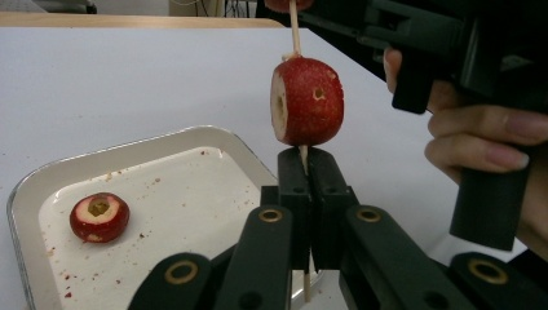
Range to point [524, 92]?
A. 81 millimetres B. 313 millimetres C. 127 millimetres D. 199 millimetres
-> C
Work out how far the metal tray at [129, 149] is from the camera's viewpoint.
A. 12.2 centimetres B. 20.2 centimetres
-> B
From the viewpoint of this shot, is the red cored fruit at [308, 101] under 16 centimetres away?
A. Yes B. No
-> A
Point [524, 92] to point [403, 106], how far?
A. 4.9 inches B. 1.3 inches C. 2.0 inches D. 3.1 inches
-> C
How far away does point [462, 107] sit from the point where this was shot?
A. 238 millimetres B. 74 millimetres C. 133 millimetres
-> C
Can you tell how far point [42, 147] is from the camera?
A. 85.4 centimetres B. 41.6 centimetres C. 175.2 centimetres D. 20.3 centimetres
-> D
